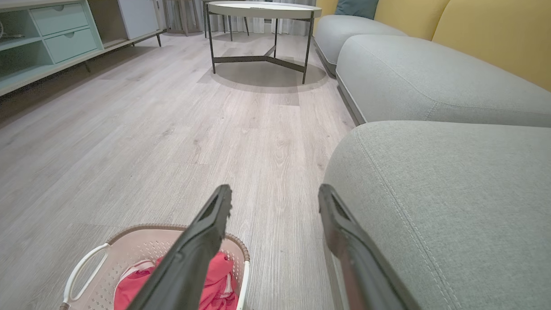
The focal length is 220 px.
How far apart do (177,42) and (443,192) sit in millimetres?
3165

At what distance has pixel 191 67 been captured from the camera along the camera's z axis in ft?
6.268

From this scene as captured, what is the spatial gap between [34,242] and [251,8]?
1614 mm

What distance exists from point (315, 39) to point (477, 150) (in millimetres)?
2508

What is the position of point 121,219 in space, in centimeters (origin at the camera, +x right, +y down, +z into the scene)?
(-46.8, 19.7, 66.0)

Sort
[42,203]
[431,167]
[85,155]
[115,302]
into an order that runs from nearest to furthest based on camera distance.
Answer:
[431,167] < [115,302] < [42,203] < [85,155]

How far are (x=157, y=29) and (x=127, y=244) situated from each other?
262.1 centimetres

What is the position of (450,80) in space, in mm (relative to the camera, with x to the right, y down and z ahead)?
(548, -233, 689)

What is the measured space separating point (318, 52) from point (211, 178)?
2.054 meters

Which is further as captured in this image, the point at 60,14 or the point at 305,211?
the point at 60,14

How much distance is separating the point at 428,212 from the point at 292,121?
37.25 inches

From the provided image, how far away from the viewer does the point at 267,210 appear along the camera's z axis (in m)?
0.708

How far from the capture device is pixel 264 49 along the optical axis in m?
2.553

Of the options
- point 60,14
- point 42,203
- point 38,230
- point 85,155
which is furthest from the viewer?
point 60,14

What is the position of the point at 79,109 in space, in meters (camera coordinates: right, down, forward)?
(-1.130, -0.264, 1.236)

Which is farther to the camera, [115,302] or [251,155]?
[251,155]

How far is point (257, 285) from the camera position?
0.527 m

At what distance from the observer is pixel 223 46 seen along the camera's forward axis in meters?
2.611

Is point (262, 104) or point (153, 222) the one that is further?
point (262, 104)

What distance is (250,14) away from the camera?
1.500 m

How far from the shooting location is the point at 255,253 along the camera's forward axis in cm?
59.0

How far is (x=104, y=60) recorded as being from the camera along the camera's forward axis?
2037 millimetres

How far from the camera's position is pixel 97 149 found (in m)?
0.941
